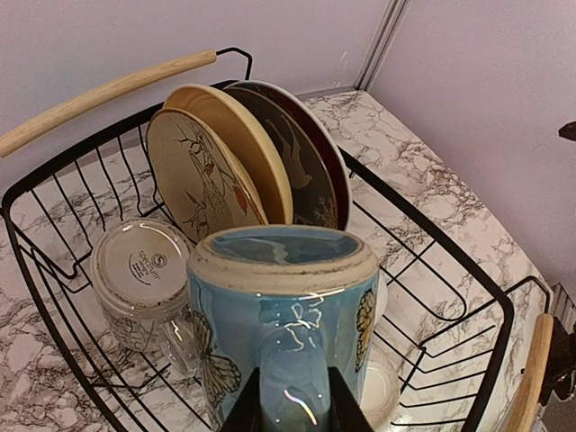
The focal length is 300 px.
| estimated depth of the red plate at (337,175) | 253 millimetres |
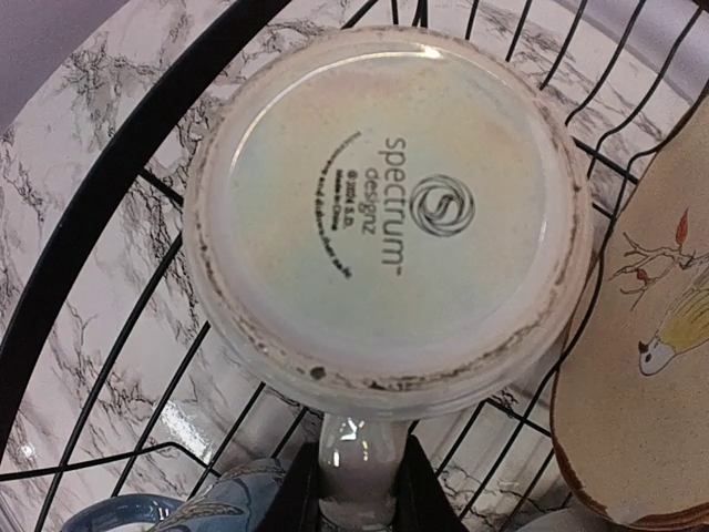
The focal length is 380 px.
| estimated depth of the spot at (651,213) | 165 millimetres |
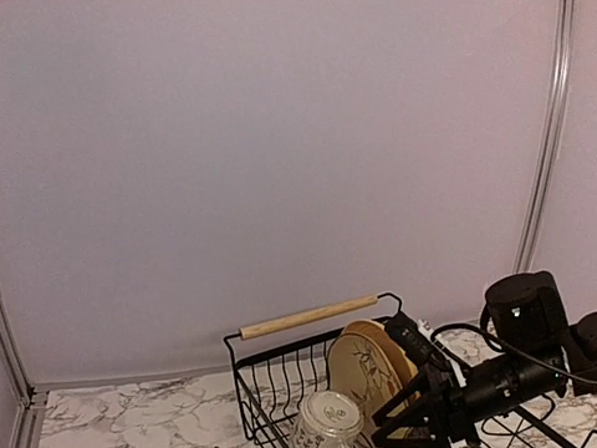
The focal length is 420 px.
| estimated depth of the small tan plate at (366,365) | 604 millimetres |
